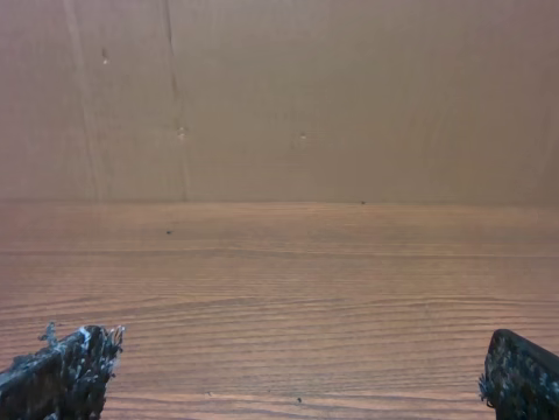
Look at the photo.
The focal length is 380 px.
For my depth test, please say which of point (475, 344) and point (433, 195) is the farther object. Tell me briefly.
Point (433, 195) is deeper.
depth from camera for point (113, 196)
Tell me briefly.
653 millimeters from the camera.
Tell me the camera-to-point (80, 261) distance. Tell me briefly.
Close to 490 millimeters.
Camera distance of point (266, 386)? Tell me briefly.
Roughly 306 millimeters.
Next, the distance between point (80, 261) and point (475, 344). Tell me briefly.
459 millimeters
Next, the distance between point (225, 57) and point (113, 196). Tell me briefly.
Close to 299 millimeters.
